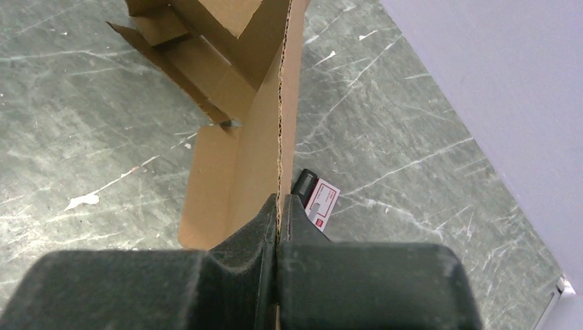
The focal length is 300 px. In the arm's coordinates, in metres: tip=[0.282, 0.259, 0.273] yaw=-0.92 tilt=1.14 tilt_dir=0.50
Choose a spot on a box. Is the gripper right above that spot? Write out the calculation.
Box: at (223, 44)
Going straight down, the gripper lands at: (230, 224)
Error right in the image ≈ -0.027 m
Error up in the image ≈ 0.240 m
Image right, in the arm's axes = (cos(yaw), sin(yaw)) = (cos(-0.92), sin(-0.92)) = (0.606, -0.796)
Image up, in the arm's axes = (-sin(yaw), cos(yaw)) = (0.796, 0.606)
Move = error right · image right + error up · image up = -0.027 · (0.606, -0.796) + 0.240 · (0.796, 0.606) = (0.175, 0.167) m
Target = tip + move = (0.282, 0.259) + (0.175, 0.167) = (0.457, 0.426) m
Distance to move = √(0.175² + 0.167²) = 0.242 m
Lined up (within 0.02 m)? 0.242 ≥ 0.02, so no
